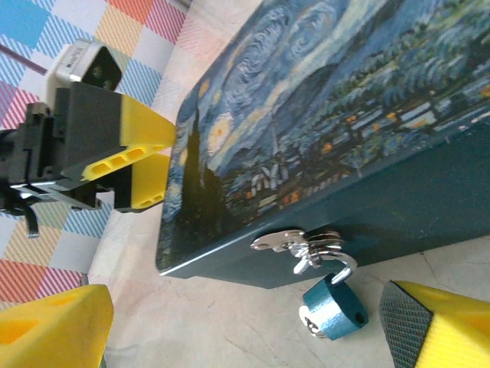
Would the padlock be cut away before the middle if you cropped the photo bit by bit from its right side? yes
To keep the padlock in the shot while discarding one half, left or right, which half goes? left
